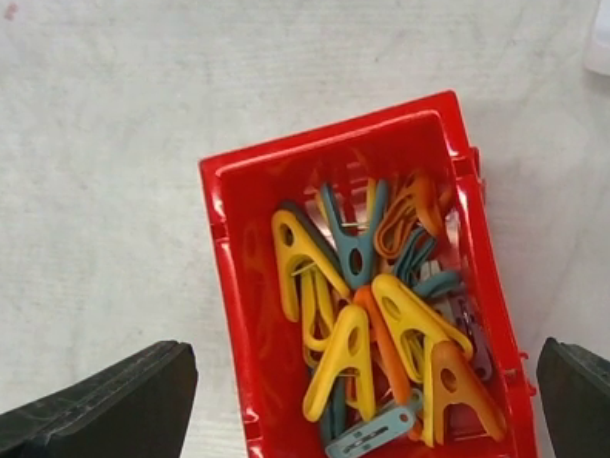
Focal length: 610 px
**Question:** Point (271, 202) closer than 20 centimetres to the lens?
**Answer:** no

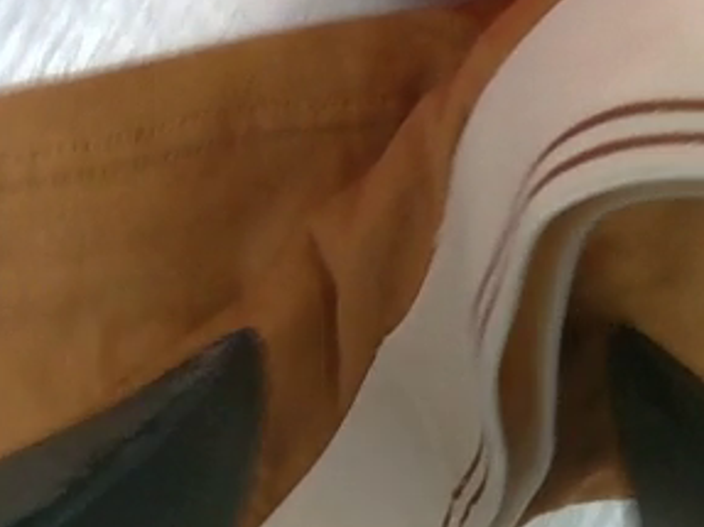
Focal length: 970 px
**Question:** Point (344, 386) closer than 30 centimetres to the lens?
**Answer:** yes

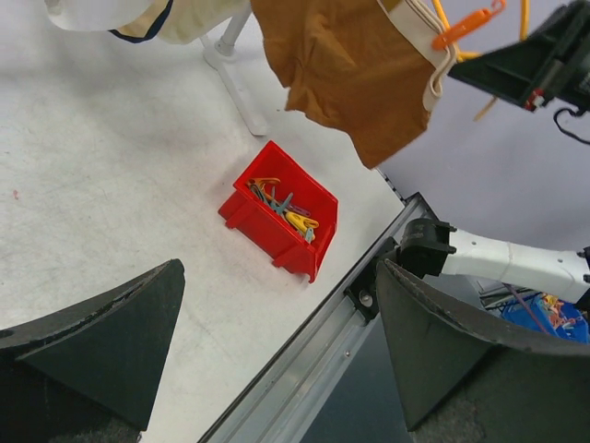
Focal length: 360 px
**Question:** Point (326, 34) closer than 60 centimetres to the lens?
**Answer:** yes

